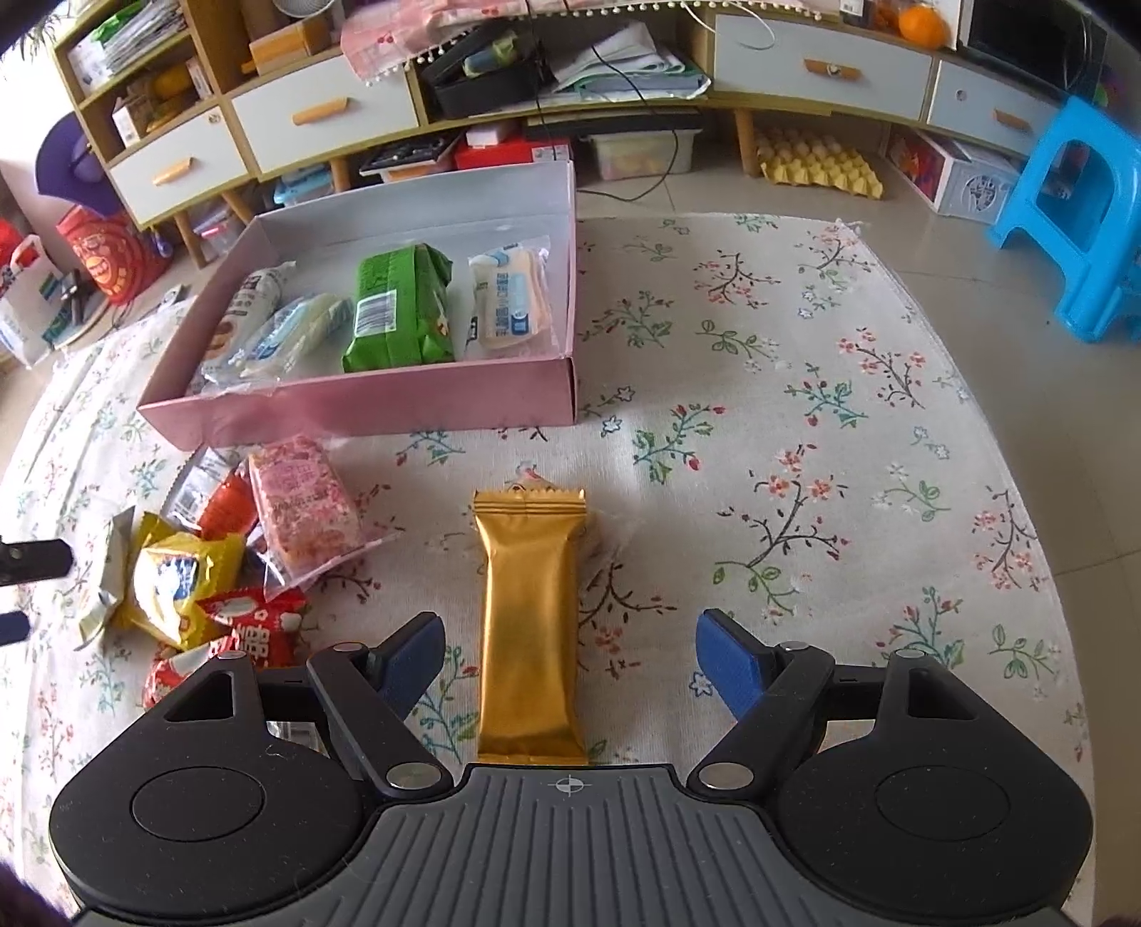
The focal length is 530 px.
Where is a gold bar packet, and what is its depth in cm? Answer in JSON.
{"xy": [530, 628], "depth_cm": 18.0}
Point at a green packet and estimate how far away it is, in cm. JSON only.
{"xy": [400, 314], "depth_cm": 23.5}
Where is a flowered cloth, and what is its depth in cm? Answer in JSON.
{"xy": [785, 371], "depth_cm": 25.8}
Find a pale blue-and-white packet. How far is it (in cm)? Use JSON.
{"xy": [293, 339], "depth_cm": 24.8}
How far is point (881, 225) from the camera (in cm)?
85.0
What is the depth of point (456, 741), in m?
0.18
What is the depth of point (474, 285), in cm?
28.0
